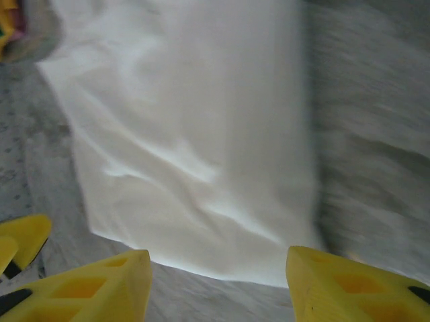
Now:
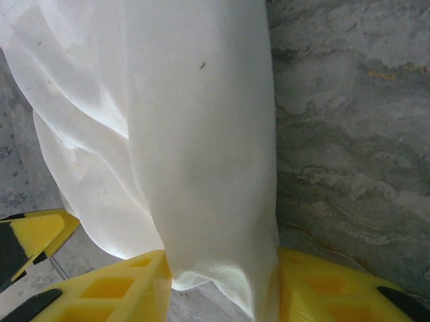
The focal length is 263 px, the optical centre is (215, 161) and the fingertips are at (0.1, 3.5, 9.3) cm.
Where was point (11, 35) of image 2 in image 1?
[71, 82]
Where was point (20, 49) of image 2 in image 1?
[78, 94]
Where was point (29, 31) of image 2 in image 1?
[93, 83]
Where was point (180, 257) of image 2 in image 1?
[233, 262]
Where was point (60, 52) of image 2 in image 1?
[128, 103]
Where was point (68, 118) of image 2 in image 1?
[124, 152]
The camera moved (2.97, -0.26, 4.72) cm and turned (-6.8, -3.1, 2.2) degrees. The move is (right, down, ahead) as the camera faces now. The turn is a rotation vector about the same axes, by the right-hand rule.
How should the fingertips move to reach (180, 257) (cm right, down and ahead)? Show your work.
Same point in image 1: (233, 262)
Lens distortion: small
Corrected for the turn = (233, 262) rotated by (6.8, 3.1, -2.2) degrees = (250, 227)
Parallax in x = 250 − 180 = 70 px
Pixels from centre = 250 − 215 = 35 px
Depth = (focal length × move right − pixels from centre × move ahead) / parallax = (263 × 2.97 − 35 × 4.72) / 70 = (781.11 − 165.2) / 70 = 615.91 / 70 = 8.8 cm
Right of the camera = (x − centre x) × depth / focal length = (180 − 215) × 8.8 / 263 = -1.2 cm
Down from the camera = (y − centre y) × depth / focal length = (257 − 161) × 8.8 / 263 = 3.2 cm
Offset = (right, down, depth) − fingertips = (-1.2, 3.2, 8.8) − (0.1, 3.5, 9.3) = (-1.3, -0.3, -0.5) cm
Is that point where the fingertips would close? yes
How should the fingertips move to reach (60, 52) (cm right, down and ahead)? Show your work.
Same point in image 1: (128, 103)
Lens distortion: small
Corrected for the turn = (128, 103) rotated by (6.8, 3.1, -2.2) degrees = (138, 74)
Parallax in x = 138 − 60 = 78 px
Pixels from centre = 138 − 215 = -77 px
Depth = (focal length × move right − pixels from centre × move ahead) / parallax = (263 × 2.97 − (-77) × 4.72) / 78 = (781.11 − (-363.44)) / 78 = 1144.55 / 78 = 14.7 cm
Right of the camera = (x − centre x) × depth / focal length = (60 − 215) × 14.7 / 263 = -8.7 cm
Down from the camera = (y − centre y) × depth / focal length = (52 − 161) × 14.7 / 263 = -6.1 cm
Offset = (right, down, depth) − fingertips = (-8.7, -6.1, 14.7) − (0.1, 3.5, 9.3) = (-8.8, -9.6, 5.4) cm
Is that point where the fingertips would close? no
